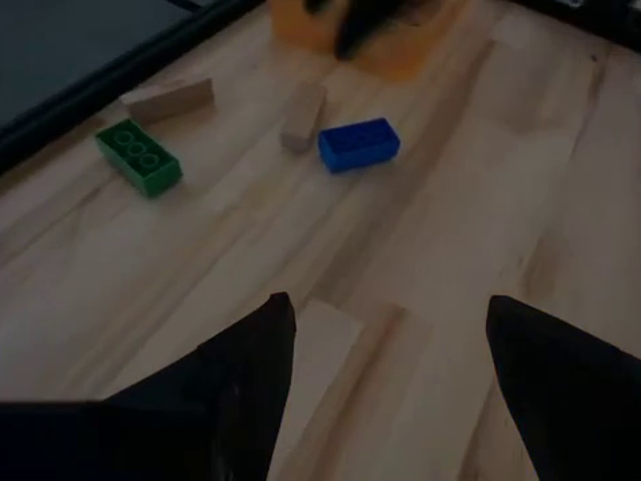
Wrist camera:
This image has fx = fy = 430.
The distance between the lens and the green block at (x=139, y=158) is 12.9 inches.
The z-distance from the camera to the blue block at (x=358, y=142) is 14.3 inches.
In reality, the blue block at (x=358, y=142) is 1.5 inches wide.
A ruler laid along the blue block at (x=358, y=142) would read about 2.7 inches.
